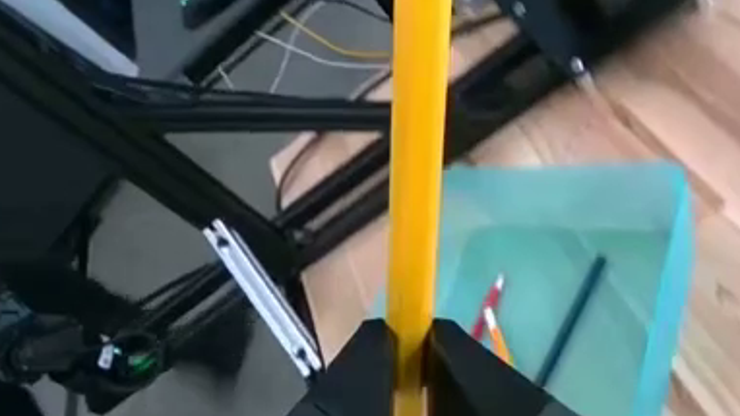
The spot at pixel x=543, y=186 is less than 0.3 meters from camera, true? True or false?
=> false
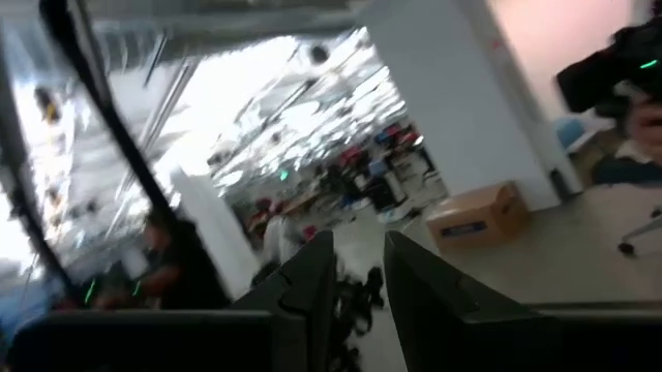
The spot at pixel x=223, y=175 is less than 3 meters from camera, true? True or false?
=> false
